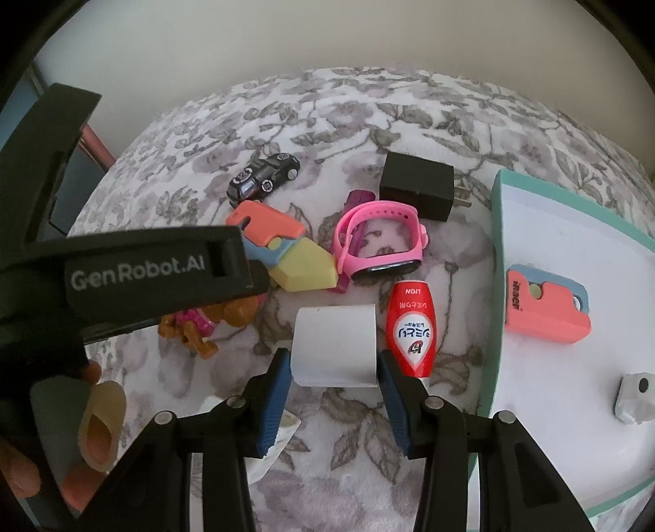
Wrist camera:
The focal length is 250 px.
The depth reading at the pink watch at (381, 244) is 17 cm.
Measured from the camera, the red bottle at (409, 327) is 12 cm away.
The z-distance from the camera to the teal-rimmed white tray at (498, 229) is 13 cm.
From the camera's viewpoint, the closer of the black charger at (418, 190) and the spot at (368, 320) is the spot at (368, 320).
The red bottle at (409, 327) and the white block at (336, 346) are 4 cm apart.
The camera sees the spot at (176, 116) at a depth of 44 cm.
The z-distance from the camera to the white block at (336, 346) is 12 cm.
